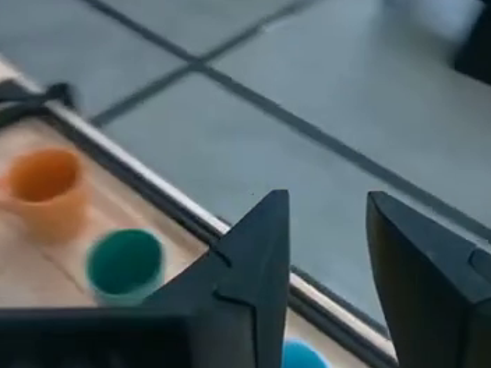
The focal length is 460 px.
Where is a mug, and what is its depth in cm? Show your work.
Pixel: (39, 190)
Edge pixels: (14, 159), (83, 228)
Size in the image = √((83 - 14)² + (228 - 159)²) = 98 px
Real size ≈ 11.5 cm
Depth = focal length · real size / size in the image = 460 · 11.5 / 98 = 54.0 cm
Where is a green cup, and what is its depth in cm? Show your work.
Pixel: (126, 257)
Edge pixels: (87, 267), (163, 267)
Size in the image = 163 - 87 = 76 px
Real size ≈ 7.7 cm
Depth = focal length · real size / size in the image = 460 · 7.7 / 76 = 46.6 cm
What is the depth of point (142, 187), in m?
0.642
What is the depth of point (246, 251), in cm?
7.3
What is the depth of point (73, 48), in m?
2.175
